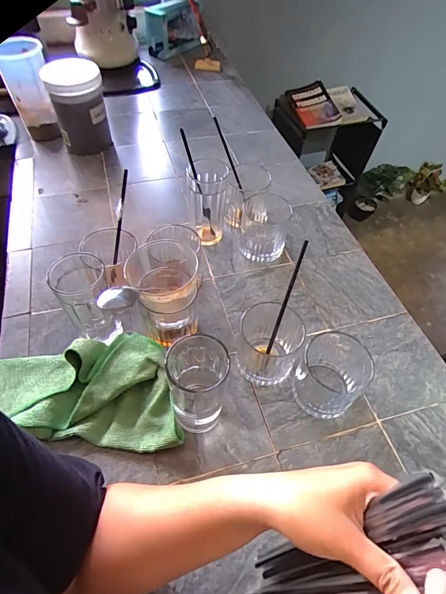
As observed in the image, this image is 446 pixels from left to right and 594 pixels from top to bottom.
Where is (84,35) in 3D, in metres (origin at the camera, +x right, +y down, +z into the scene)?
(-0.396, -0.747, 1.030)

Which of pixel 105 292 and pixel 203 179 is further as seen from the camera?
pixel 203 179

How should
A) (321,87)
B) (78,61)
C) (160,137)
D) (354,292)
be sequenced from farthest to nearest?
(321,87) > (160,137) > (78,61) > (354,292)

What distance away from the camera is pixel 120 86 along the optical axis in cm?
107.4

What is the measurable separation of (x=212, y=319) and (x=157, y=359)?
0.401 feet

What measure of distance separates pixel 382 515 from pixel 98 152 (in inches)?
35.15

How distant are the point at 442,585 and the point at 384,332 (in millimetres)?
417

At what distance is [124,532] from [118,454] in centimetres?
15.4

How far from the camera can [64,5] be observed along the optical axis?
1.081m

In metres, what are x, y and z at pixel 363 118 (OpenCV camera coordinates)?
(0.618, -0.785, 1.584)

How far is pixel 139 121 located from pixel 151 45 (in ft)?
1.268

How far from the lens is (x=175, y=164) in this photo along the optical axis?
85.4 cm

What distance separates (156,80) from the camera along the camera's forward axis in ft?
3.604

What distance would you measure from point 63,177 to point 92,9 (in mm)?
528

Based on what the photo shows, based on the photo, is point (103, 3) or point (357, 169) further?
point (357, 169)

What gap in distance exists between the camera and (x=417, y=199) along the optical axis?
252.9 centimetres

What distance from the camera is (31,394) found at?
475 mm

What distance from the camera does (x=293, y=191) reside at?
2.587 ft

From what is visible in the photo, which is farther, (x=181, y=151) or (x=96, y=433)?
(x=181, y=151)

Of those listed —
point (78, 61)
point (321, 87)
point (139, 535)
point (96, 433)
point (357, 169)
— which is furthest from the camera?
point (357, 169)

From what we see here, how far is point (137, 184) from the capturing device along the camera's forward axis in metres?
0.809

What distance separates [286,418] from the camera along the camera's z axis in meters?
0.488

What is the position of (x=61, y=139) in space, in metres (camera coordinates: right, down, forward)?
(-0.381, -0.373, 0.853)
